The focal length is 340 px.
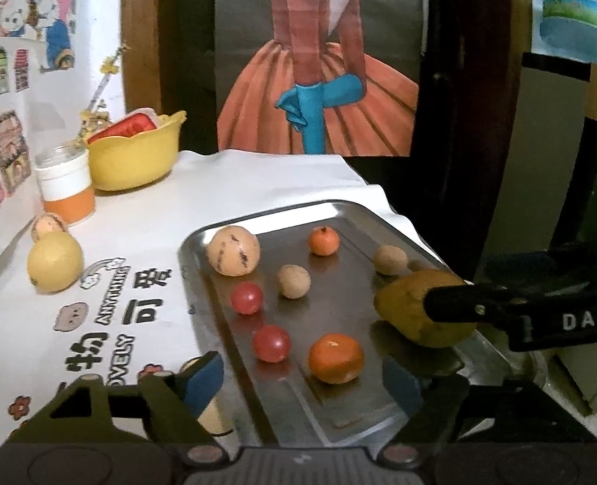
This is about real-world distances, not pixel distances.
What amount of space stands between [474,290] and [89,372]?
0.24m

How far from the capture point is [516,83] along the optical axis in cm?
64.2

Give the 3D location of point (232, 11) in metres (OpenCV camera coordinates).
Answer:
(-0.168, -0.597, 0.691)

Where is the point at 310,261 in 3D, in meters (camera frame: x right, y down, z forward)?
(0.011, 0.018, 0.306)

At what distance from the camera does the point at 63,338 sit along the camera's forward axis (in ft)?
0.69

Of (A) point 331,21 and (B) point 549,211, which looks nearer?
(B) point 549,211

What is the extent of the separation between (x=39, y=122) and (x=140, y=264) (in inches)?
11.86

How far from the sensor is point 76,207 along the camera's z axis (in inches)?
15.00

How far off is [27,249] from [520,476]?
0.48 m

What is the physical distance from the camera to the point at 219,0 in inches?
26.23

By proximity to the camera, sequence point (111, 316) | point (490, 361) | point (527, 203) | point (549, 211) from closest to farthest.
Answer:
1. point (490, 361)
2. point (111, 316)
3. point (549, 211)
4. point (527, 203)

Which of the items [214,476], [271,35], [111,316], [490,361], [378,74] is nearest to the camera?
[214,476]

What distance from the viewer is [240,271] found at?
278 mm

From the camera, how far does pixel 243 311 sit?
0.778 ft

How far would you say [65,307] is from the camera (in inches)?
9.59

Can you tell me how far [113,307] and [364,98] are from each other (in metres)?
0.87

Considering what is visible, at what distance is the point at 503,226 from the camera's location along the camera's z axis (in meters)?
0.78

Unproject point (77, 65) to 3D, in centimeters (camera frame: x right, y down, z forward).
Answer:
(-40.0, -33.7, 44.5)

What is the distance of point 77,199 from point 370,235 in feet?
1.25

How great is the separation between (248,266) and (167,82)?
0.56 meters

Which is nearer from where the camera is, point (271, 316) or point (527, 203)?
point (271, 316)

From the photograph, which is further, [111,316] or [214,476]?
[111,316]

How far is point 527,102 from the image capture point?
0.62 meters
